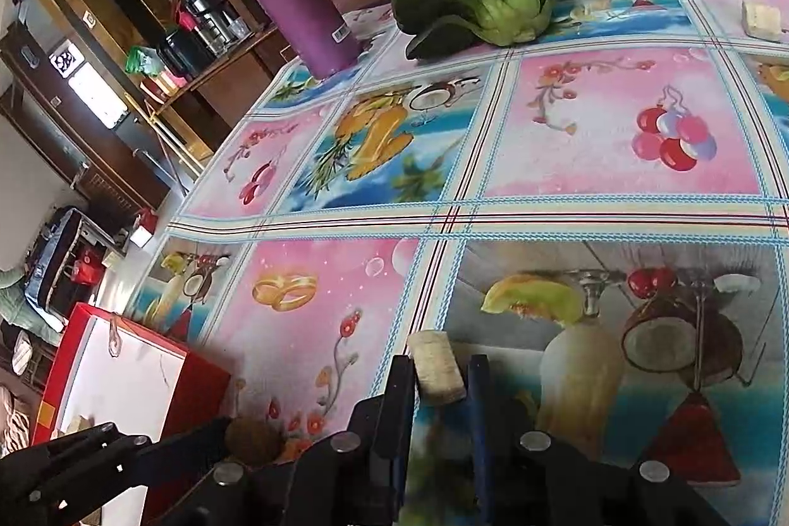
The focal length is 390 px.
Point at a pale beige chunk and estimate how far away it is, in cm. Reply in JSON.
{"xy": [437, 367], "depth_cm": 11.7}
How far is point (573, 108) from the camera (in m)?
0.184
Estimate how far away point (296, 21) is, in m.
0.316
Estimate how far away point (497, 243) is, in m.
0.156
